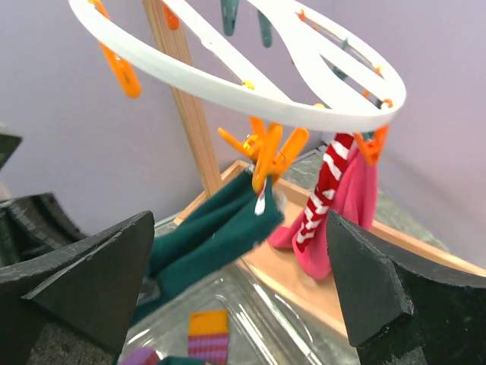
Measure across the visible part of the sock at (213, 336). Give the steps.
Physical span ≈ 7.4 cm
Edges: (188, 336), (228, 337)
Apparent span = √((228 − 188)² + (337 − 336)²) = 40 px
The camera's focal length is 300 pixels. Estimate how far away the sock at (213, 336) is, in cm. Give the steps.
Distance = focal length × physical span / apparent span = 300 × 7.4 / 40 = 55.5 cm
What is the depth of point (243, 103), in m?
0.18
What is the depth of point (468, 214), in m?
0.55
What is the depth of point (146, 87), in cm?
55.4
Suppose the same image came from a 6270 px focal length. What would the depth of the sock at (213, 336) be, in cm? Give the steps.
Distance = focal length × physical span / apparent span = 6270 × 7.4 / 40 = 1160.0 cm
